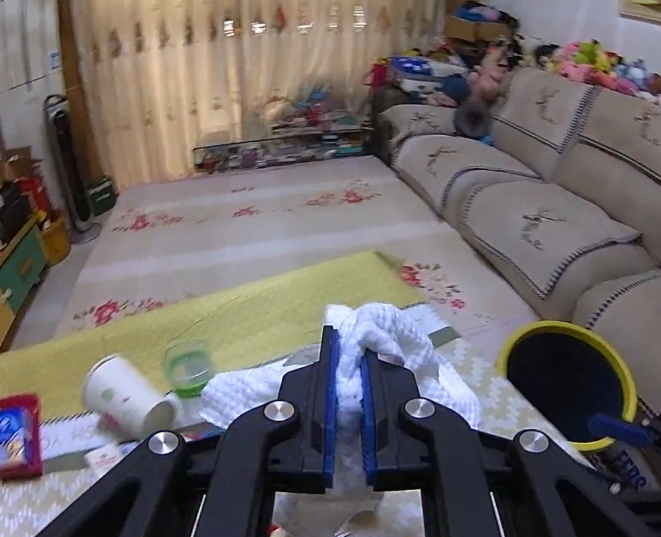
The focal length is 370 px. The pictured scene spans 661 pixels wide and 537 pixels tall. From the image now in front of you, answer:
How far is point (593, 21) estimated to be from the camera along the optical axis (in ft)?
4.27

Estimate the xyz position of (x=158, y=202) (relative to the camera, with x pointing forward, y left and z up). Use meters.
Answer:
(2.096, 1.077, 0.401)

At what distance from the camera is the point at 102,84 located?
2083 mm

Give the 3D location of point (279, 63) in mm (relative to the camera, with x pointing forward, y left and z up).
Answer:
(2473, 397, 1548)

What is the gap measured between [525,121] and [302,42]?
1711 millimetres

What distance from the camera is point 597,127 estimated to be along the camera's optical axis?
1.32 meters

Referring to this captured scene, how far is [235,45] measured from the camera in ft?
7.57

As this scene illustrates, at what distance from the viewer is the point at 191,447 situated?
7.5 centimetres

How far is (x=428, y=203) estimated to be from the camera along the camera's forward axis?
1.91 m

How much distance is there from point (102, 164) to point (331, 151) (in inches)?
70.67

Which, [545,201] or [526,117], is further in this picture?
[526,117]

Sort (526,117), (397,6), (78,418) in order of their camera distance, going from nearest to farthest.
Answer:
(78,418), (526,117), (397,6)

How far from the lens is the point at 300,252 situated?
1568 mm

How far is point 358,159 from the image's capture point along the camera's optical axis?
8.155ft

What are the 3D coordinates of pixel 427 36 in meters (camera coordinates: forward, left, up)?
(2.472, -0.775, 1.869)

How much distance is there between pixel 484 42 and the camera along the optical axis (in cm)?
204.0

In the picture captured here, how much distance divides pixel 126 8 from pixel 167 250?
1.91 metres

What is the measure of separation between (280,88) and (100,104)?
1425 millimetres

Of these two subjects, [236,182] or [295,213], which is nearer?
[295,213]

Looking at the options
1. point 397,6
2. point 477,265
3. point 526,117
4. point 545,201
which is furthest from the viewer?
point 397,6

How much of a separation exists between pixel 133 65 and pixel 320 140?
154.4cm

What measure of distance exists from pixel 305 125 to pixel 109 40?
5.466 ft

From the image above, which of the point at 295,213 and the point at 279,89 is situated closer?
the point at 295,213
